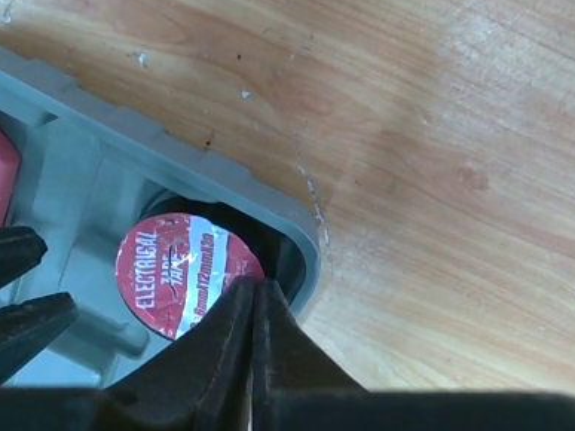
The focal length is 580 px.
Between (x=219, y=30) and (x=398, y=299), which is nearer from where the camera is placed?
(x=219, y=30)

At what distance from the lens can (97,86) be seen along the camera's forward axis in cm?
15.9

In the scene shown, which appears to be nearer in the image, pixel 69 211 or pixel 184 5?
pixel 184 5

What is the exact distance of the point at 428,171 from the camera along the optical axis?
0.504 feet

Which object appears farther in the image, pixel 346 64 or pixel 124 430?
pixel 346 64

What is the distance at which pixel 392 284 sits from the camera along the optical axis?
0.170 m

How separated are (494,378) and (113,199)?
4.98 inches

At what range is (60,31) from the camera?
154 mm

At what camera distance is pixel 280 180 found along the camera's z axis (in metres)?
0.162

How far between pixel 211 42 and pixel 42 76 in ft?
0.143

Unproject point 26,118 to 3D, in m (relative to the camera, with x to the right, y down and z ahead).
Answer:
(-0.065, -0.024, 0.143)

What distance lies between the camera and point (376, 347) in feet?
0.590

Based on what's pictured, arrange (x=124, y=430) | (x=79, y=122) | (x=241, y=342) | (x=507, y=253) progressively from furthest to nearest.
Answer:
(x=507, y=253) → (x=79, y=122) → (x=241, y=342) → (x=124, y=430)

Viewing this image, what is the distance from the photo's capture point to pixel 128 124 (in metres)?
0.145

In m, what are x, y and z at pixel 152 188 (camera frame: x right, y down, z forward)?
(-0.038, -0.008, 0.162)

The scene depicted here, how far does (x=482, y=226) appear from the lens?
0.158 meters

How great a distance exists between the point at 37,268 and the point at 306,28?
4.38 inches

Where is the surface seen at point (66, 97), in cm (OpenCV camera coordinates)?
(-5.4, -2.9, 14.0)

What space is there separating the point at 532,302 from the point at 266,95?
0.311ft

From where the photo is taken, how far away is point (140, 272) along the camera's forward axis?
0.154 m

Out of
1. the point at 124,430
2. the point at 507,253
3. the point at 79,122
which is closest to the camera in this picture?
the point at 124,430

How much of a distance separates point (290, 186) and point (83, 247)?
2.45 inches

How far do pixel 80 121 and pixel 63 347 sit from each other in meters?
0.080
